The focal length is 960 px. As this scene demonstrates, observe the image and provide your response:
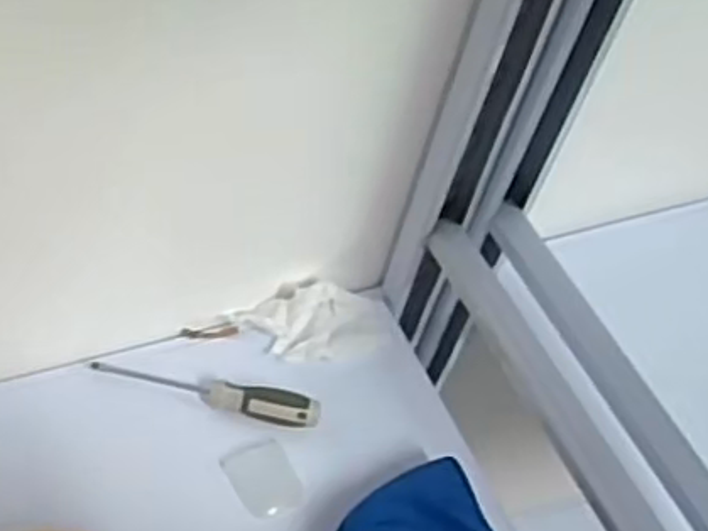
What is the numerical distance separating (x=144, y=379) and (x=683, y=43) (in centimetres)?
46.2

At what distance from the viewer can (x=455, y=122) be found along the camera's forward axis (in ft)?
2.429

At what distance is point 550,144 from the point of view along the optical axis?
77.9cm

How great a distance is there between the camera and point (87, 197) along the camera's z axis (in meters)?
0.783

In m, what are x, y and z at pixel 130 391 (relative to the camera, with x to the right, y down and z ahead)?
(-0.182, 0.102, 0.760)

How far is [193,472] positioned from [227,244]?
0.199 metres

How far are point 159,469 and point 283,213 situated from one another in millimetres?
237

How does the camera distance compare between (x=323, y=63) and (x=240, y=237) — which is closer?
(x=323, y=63)

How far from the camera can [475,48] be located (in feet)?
2.288

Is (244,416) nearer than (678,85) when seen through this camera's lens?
No

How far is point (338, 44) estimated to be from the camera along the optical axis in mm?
732

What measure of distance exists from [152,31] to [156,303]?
0.231m

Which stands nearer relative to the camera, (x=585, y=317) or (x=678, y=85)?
(x=678, y=85)

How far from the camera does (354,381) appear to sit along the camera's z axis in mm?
816

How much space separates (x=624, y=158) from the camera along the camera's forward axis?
738mm

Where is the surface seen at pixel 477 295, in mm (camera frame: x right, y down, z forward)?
(96, 25, 802)

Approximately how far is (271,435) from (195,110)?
0.879 feet

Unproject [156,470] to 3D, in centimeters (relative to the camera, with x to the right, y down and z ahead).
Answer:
(-15.6, 16.1, 73.4)

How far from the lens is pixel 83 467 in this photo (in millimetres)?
716

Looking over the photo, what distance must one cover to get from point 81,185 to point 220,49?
0.160 metres

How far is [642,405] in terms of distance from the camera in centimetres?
74.6
